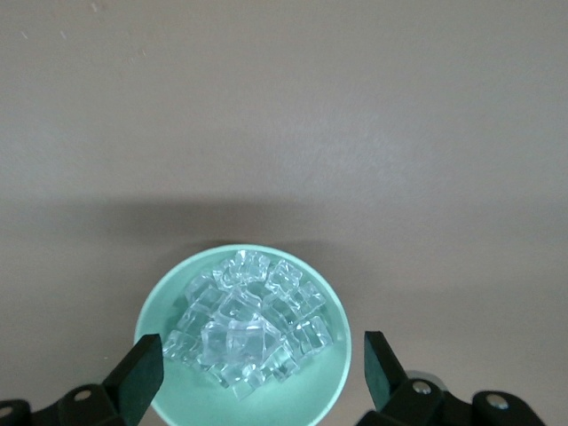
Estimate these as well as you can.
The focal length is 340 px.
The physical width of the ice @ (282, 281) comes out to 2.0 cm.
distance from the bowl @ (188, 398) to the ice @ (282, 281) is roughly 10.3 cm
